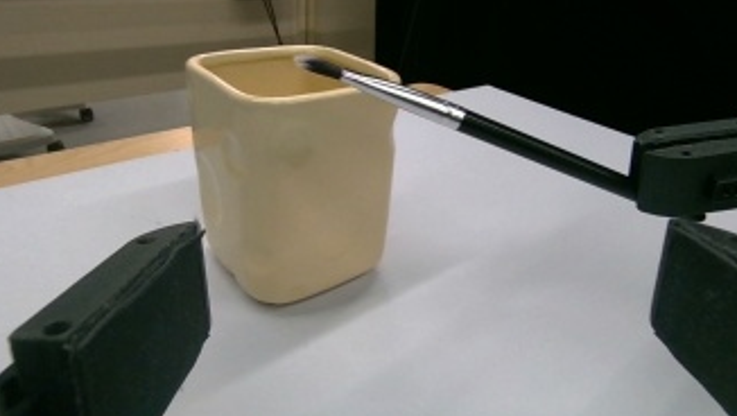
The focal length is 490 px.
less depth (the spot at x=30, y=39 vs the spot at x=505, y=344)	spot at x=505, y=344
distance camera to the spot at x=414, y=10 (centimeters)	137.0
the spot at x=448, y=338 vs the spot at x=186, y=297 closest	spot at x=186, y=297
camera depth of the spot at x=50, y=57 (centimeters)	119.9
